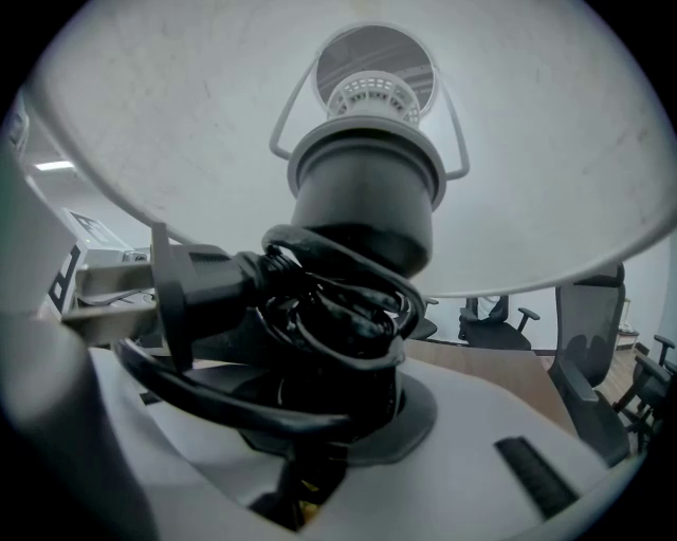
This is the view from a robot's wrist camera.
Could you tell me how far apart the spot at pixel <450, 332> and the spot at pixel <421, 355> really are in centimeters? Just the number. 125.9
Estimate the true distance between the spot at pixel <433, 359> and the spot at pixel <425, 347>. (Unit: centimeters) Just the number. 7.4
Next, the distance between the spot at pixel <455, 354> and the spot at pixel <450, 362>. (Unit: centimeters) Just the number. 5.5
